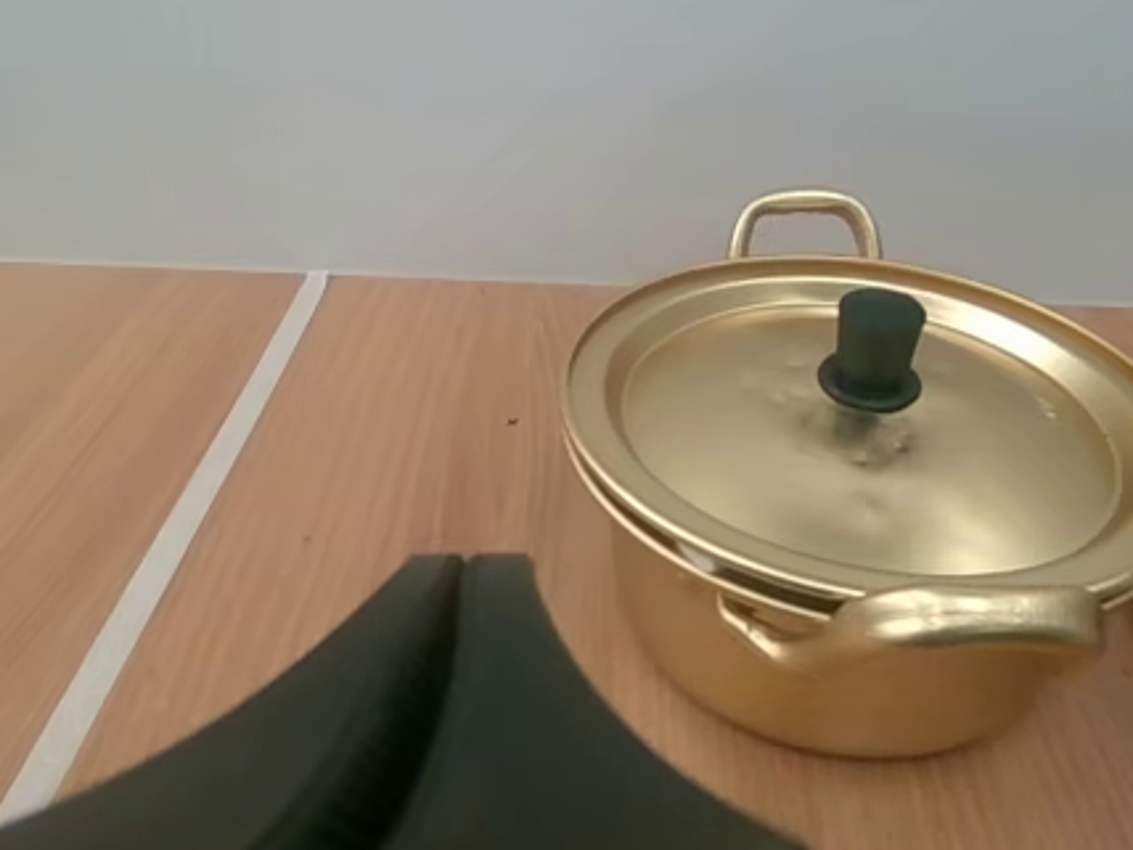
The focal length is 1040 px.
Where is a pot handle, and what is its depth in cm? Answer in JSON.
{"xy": [1049, 623], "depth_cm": 19.3}
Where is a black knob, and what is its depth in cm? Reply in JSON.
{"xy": [866, 377], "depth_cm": 27.8}
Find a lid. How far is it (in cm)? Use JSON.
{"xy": [837, 425], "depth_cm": 27.2}
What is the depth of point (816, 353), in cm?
30.5
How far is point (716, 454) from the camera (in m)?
0.266
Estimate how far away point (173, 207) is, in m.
0.493
